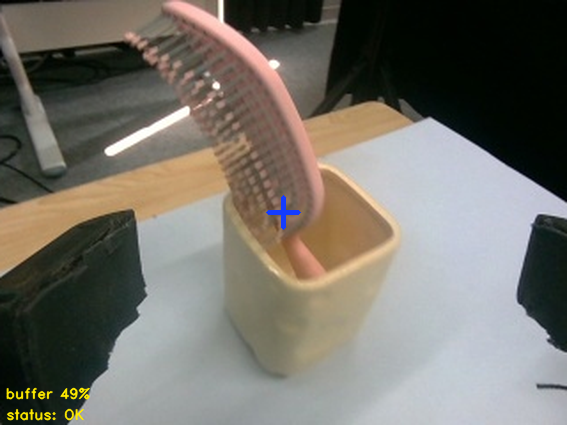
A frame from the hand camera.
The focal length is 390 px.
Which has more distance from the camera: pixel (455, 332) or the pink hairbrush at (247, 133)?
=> Pixel (455, 332)
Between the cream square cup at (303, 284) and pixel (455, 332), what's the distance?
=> 7.1 inches
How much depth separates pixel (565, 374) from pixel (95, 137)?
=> 45.3 inches
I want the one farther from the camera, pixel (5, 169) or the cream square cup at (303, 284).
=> Pixel (5, 169)
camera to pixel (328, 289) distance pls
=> 7.4 inches
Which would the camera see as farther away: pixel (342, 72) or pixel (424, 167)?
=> Pixel (342, 72)
